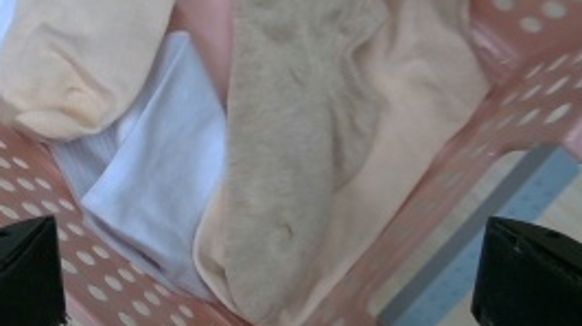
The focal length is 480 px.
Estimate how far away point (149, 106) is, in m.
0.204
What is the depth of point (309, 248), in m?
0.200
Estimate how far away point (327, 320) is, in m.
0.194
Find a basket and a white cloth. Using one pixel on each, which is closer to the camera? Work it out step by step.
Basket: at (580, 5), depth ~ 17.5 cm
White cloth: at (141, 169), depth ~ 20.5 cm
Depths: 17.5 < 20.5
Answer: basket
